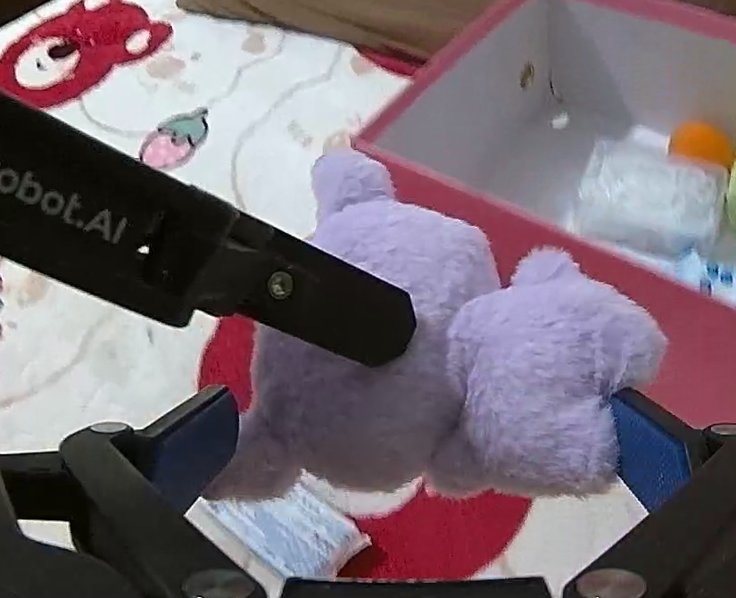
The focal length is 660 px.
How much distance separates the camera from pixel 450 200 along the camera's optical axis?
29.7 cm

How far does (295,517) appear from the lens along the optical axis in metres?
0.30

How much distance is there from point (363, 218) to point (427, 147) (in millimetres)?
233

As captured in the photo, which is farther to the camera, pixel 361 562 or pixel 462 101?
pixel 462 101

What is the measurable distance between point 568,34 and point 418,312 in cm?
35.4

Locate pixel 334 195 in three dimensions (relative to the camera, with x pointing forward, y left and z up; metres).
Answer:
(0.170, 0.009, 0.027)

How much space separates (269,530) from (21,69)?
61.6 cm

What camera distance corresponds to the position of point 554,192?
1.364 ft

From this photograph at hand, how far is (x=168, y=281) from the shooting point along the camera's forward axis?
0.10 meters

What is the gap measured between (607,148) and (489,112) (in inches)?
3.20

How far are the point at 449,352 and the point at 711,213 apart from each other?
28.0cm

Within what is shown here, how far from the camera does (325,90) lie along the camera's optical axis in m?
0.54

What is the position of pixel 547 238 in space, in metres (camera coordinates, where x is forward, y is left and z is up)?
(0.272, -0.075, 0.025)

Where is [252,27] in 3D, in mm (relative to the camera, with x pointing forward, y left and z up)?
(628, 119, 271)

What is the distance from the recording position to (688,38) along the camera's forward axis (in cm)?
35.1

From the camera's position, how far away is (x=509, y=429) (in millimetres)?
124

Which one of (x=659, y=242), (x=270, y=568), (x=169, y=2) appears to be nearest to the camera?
(x=270, y=568)

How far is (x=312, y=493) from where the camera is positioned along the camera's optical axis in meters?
0.32

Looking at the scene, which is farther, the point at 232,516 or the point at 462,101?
the point at 462,101

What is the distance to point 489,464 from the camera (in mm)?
129

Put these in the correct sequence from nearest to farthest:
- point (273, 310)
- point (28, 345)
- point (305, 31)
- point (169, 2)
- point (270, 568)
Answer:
point (273, 310), point (270, 568), point (28, 345), point (305, 31), point (169, 2)

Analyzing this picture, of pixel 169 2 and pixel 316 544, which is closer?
pixel 316 544

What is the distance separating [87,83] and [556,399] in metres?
0.64
